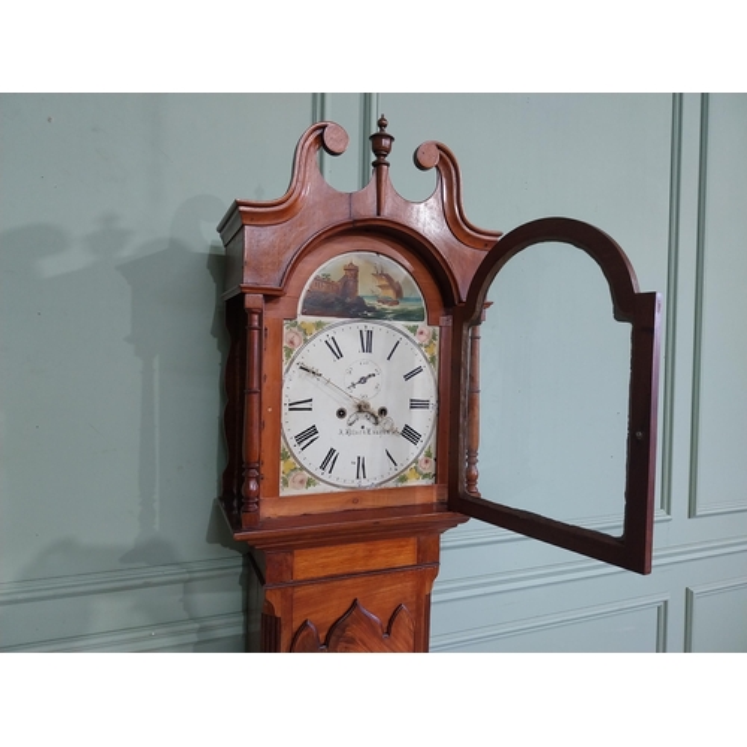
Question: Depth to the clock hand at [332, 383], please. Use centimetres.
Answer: 141.6cm

